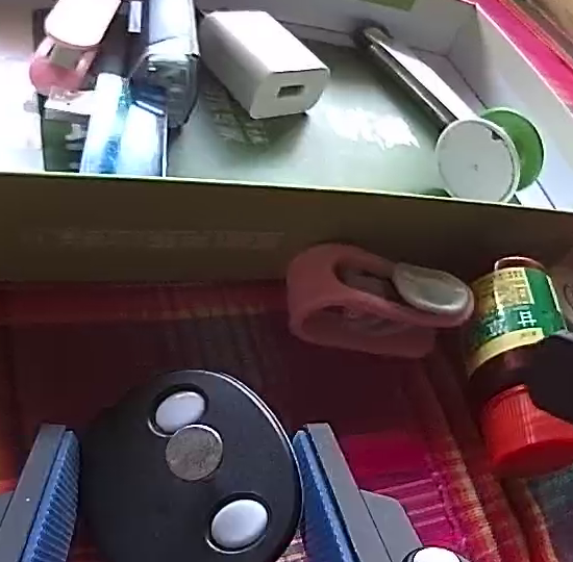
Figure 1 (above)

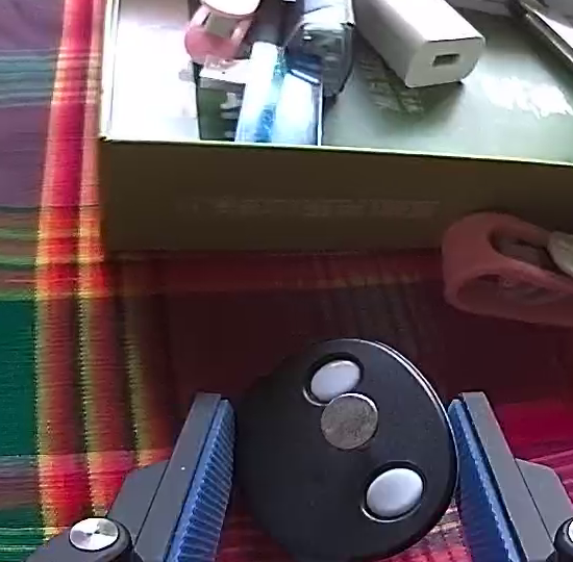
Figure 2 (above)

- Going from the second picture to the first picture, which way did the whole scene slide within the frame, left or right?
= left
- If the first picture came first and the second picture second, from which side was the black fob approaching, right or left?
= left
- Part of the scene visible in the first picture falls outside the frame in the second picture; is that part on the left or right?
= right
